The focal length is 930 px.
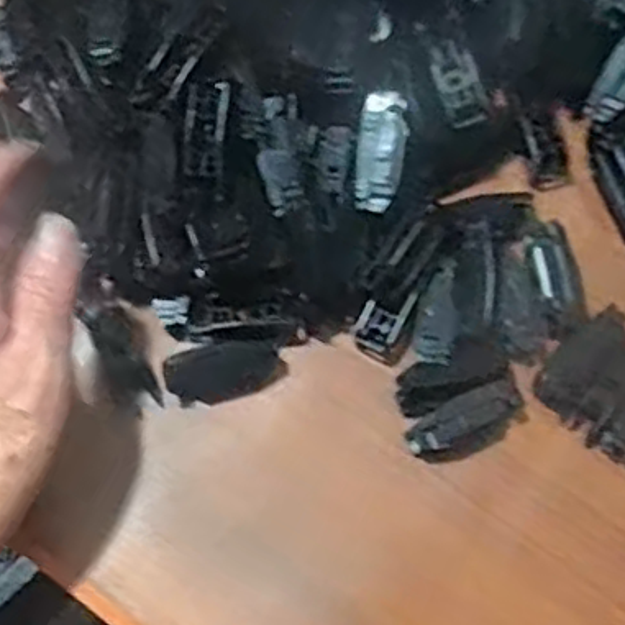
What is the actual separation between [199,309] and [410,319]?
0.297ft

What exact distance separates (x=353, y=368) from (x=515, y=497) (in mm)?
86

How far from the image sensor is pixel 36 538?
0.359 metres

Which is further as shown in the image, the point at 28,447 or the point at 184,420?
the point at 184,420

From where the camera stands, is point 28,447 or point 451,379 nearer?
point 28,447

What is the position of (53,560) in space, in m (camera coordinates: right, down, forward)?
(-0.104, 0.099, 0.359)

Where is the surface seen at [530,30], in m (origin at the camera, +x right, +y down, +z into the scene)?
(0.098, -0.127, 0.436)

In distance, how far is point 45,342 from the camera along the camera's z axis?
0.312m

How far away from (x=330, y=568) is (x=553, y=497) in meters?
0.098

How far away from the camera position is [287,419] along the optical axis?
39.4 centimetres

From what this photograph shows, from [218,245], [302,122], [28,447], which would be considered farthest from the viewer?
[302,122]

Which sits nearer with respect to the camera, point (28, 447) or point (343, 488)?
point (28, 447)

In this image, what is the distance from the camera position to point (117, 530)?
14.41 inches

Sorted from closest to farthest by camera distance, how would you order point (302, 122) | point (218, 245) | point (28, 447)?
point (28, 447), point (218, 245), point (302, 122)

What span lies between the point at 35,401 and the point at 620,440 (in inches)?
9.57

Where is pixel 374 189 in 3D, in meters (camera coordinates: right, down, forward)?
(0.025, -0.050, 0.387)

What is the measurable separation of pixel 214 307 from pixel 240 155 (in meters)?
0.064

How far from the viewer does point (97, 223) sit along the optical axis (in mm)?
370

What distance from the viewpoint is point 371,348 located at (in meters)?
0.404

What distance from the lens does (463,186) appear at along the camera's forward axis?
1.409 feet

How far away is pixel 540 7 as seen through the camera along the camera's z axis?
1.431ft

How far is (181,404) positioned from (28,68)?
16.0 cm

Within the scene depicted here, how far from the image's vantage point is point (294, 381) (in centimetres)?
39.8
